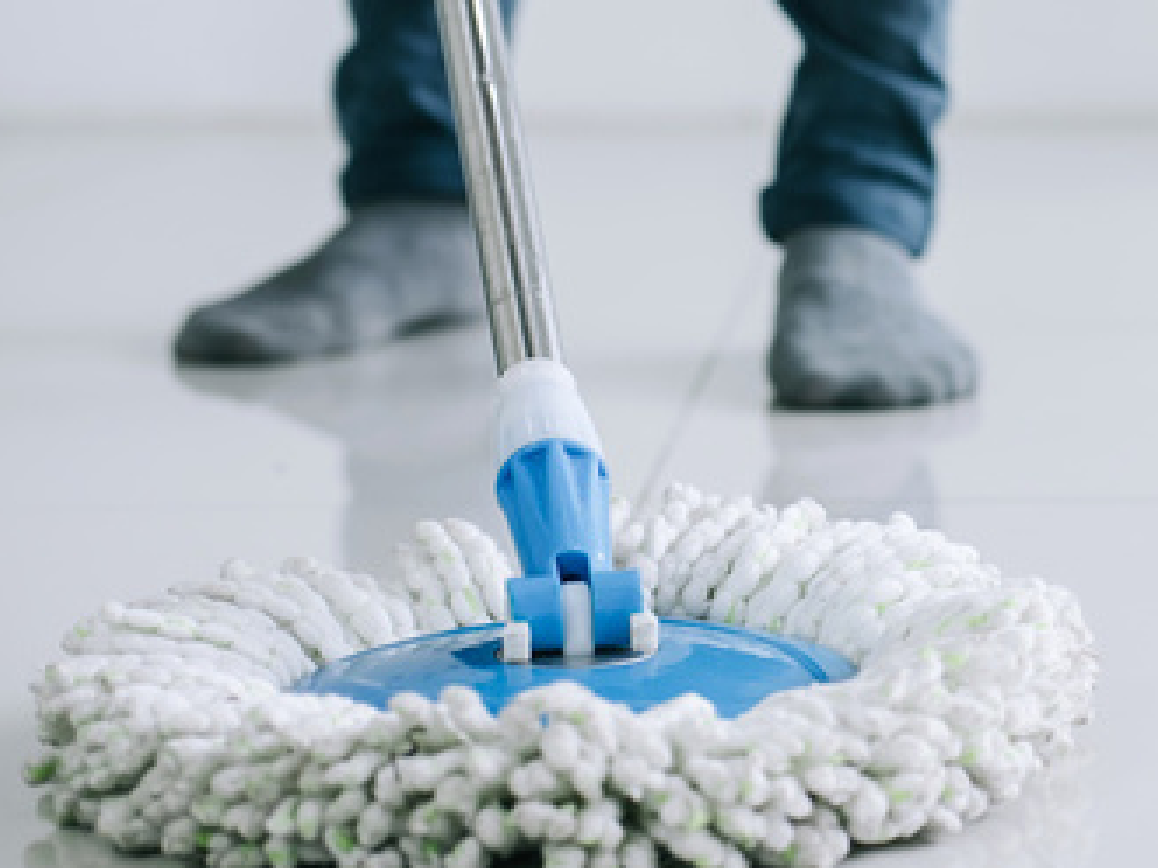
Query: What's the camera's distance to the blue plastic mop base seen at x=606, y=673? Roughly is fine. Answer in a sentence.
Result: Its depth is about 4 feet.
